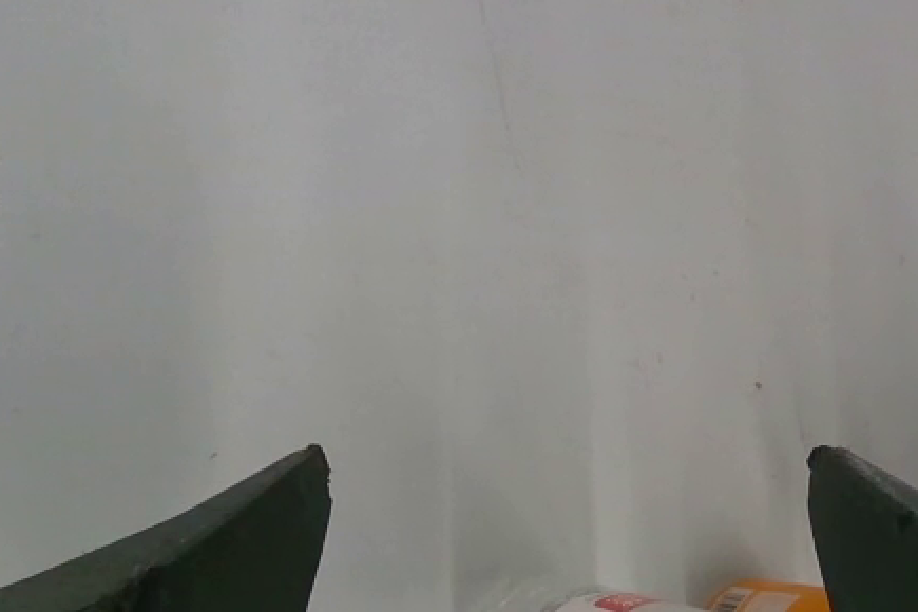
Query: Along the approach direction, how far is the orange bottle past the fingertips?
(a) 0.055 metres
(b) 0.013 metres
(c) 0.113 metres
(d) 0.027 metres
Result: a
Query: Which side would I find the orange bottle on relative to my fingers, left or right?
(a) right
(b) left
Result: a
